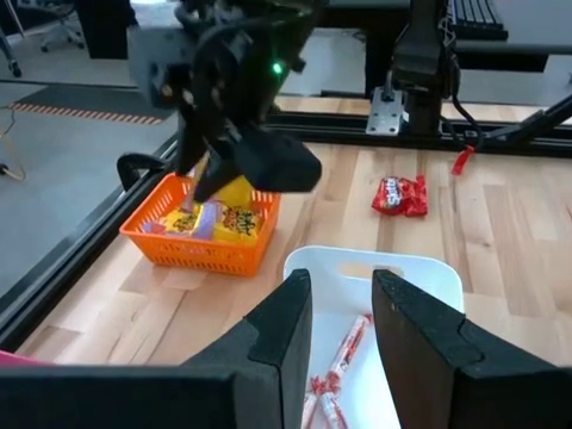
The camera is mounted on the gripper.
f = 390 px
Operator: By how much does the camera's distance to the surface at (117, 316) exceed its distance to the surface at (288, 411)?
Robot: around 324mm
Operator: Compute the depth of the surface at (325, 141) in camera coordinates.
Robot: around 623mm
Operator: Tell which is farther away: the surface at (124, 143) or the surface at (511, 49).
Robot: the surface at (124, 143)
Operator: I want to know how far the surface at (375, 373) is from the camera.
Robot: around 311mm
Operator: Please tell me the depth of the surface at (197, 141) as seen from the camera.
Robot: around 345mm
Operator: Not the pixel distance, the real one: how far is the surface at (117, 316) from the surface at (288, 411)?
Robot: around 371mm
